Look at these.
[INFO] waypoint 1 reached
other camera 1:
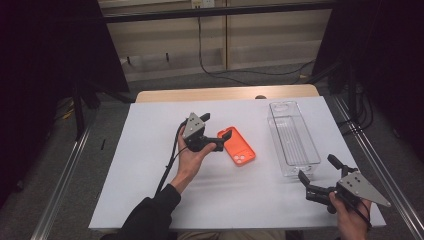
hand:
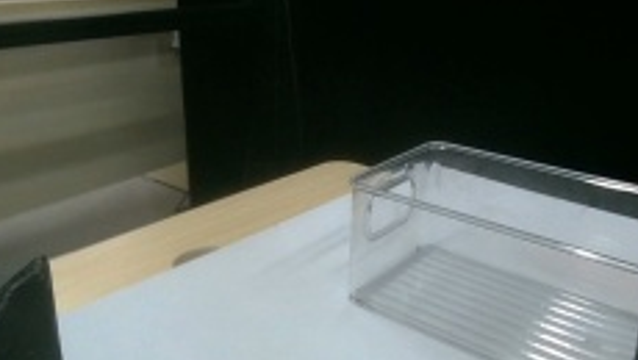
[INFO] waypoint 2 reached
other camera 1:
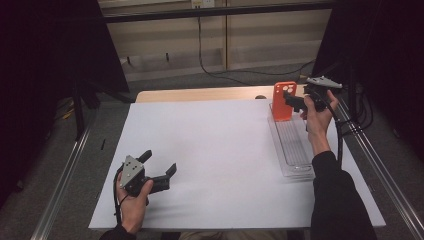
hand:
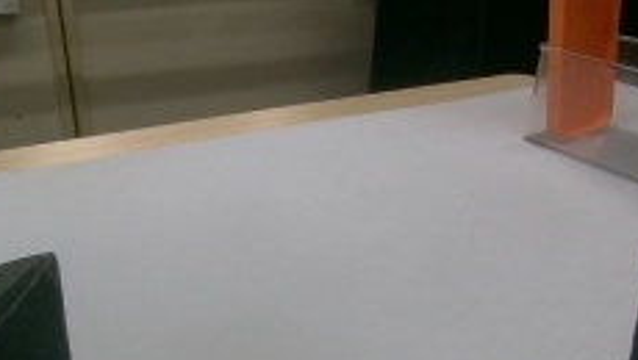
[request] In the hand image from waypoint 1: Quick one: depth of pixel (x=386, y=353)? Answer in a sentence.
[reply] It's roughly 29.9 centimetres from the lens.
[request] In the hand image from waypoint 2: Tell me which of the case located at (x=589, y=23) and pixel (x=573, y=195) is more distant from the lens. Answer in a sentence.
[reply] The case located at (x=589, y=23) is further.
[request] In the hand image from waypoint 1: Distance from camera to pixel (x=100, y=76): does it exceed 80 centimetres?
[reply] Yes.
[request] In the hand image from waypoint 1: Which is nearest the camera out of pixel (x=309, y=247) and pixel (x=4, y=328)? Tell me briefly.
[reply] Pixel (x=4, y=328), it seems.
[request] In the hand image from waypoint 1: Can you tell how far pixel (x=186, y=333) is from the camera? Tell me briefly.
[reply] Looks like 30.7 centimetres.
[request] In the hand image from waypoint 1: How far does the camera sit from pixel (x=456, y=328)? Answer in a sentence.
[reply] The camera is 30.7 centimetres from pixel (x=456, y=328).
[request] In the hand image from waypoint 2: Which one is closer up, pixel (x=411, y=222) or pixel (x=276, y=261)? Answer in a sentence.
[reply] Pixel (x=276, y=261) is nearer the lens.
